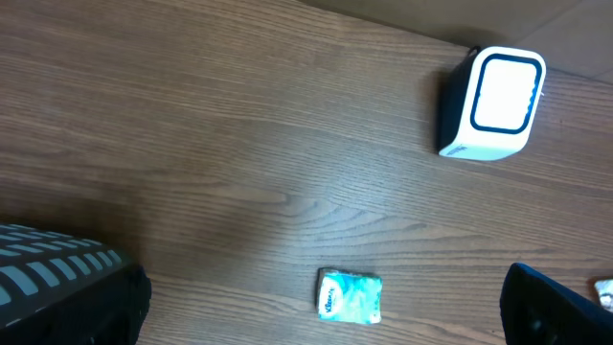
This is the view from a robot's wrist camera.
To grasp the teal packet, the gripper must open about 72 millimetres.
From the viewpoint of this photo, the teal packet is 363 millimetres away.
